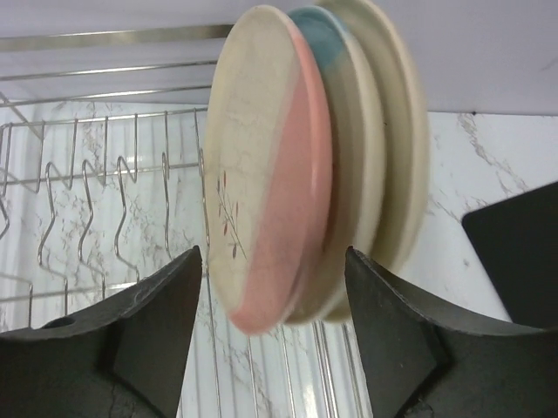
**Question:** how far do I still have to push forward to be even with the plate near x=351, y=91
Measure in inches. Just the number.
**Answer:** 2.4

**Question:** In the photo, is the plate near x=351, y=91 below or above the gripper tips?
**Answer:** above

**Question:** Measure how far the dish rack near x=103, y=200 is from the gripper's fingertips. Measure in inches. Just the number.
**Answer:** 10.3

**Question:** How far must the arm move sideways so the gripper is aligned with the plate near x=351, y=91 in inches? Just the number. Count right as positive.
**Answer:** +1.4

